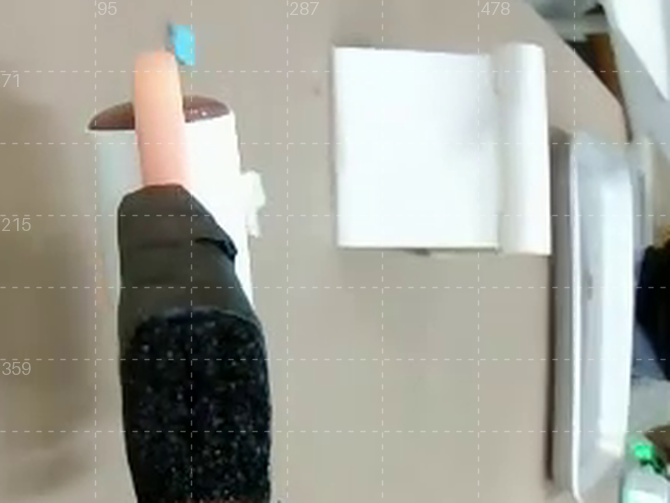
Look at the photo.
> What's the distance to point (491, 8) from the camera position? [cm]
71.2
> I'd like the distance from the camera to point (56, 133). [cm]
28.9
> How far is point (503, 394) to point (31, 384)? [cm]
50.1
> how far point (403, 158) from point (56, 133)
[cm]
21.9
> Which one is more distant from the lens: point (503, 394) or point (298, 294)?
point (503, 394)
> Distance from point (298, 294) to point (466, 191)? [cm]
11.0
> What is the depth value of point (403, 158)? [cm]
46.7
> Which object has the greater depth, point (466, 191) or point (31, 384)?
point (466, 191)
